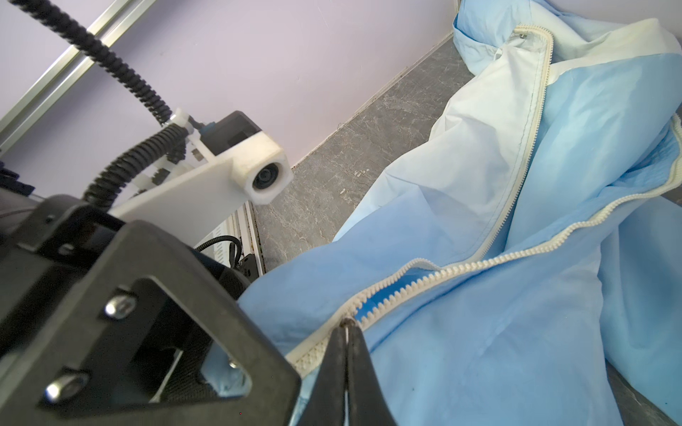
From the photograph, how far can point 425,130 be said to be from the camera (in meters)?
0.482

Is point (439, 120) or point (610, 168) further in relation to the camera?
point (439, 120)

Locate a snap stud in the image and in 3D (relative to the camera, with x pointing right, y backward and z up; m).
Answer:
(523, 36), at (0.302, -0.400, 0.267)

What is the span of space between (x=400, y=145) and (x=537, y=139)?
0.760 ft

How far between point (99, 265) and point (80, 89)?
56.4cm

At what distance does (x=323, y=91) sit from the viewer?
594mm

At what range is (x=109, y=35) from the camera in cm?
37.7

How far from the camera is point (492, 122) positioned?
0.334 metres

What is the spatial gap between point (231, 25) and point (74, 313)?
0.528 m

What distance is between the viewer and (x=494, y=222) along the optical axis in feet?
0.906

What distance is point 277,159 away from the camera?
5.55 inches

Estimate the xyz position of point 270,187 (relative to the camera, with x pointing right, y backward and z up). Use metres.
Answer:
(-0.047, -0.153, 0.010)

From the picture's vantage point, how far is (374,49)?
0.574 metres

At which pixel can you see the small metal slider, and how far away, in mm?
(346, 322), 92 mm

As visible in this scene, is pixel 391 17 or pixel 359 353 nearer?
pixel 359 353

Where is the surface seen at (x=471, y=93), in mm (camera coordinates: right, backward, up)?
(198, -371, 162)

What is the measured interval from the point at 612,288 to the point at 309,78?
0.593 metres

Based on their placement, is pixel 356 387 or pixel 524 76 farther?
pixel 524 76

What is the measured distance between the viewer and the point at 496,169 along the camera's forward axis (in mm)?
299
